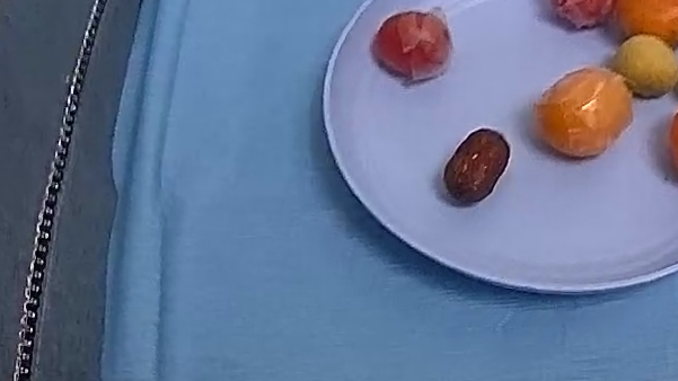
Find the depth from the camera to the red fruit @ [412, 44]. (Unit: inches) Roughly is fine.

14in

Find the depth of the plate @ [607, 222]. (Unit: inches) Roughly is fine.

13in

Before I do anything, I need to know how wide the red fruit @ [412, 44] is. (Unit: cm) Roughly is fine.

4cm

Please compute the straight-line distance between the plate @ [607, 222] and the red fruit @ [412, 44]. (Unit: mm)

114mm

